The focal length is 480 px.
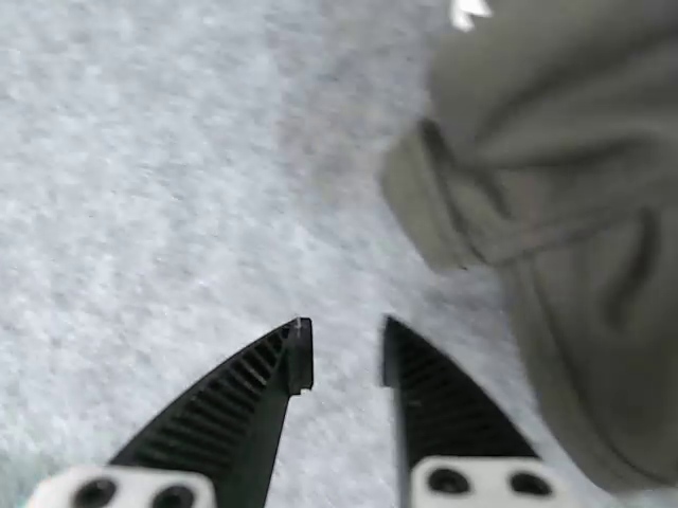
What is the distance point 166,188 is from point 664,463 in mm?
183

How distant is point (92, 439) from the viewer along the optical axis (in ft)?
0.610

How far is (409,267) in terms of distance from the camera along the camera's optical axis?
0.507 feet

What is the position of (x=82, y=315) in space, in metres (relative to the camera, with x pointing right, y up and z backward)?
(-0.090, -0.024, -0.176)

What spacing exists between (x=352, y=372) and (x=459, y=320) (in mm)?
40

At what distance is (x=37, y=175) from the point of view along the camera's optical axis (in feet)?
0.553

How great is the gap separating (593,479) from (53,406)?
19.4 centimetres

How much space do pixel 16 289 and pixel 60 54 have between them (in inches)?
3.37

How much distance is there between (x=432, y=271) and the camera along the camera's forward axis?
15.4 centimetres

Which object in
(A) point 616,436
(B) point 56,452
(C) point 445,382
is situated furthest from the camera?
(B) point 56,452

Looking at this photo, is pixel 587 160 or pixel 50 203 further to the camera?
pixel 50 203

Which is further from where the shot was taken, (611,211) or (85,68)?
(85,68)

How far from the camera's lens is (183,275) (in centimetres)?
16.7

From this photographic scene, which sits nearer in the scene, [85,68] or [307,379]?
[307,379]

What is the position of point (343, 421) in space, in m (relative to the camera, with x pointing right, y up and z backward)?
(0.005, -0.060, -0.168)

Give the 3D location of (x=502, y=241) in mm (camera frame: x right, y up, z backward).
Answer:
(51, 2, -143)

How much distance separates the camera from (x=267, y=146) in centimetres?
15.4

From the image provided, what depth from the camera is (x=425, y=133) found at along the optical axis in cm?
14.5

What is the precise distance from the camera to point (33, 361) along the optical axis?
18.4 centimetres

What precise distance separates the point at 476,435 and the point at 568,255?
7.9cm

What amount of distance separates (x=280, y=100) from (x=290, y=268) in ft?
0.177

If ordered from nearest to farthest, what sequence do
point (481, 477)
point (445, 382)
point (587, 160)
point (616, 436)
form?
point (481, 477), point (445, 382), point (587, 160), point (616, 436)

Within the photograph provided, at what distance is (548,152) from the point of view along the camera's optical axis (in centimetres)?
12.9
